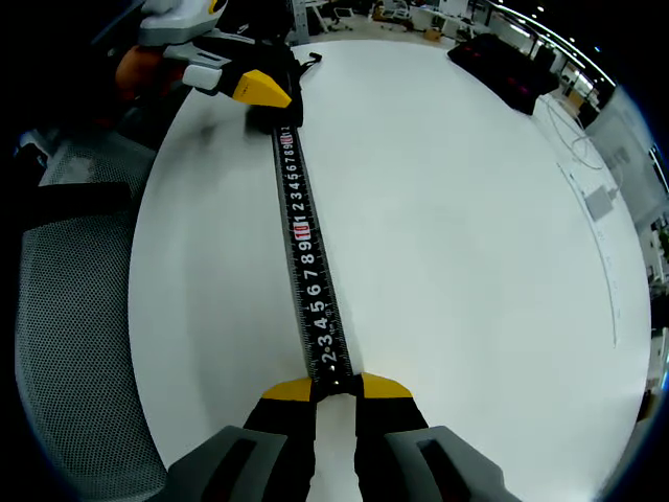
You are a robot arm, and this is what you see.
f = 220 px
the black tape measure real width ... 2.2 centimeters.
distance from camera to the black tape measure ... 11.3 centimeters.
